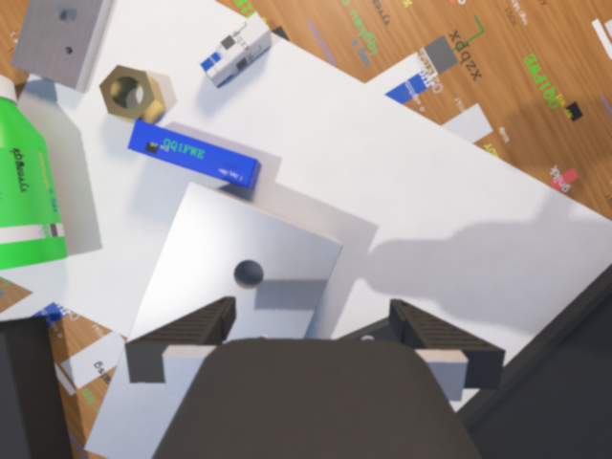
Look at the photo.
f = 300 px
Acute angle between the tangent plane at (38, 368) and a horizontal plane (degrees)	90
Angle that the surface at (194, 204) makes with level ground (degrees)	0
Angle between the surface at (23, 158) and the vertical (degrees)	19
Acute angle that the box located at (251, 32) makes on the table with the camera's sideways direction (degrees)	39
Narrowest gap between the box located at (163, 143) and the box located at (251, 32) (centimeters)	4
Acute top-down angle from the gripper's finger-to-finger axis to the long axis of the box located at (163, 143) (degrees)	17
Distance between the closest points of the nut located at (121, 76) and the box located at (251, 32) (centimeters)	3
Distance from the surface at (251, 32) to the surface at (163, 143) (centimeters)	9
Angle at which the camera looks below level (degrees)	86
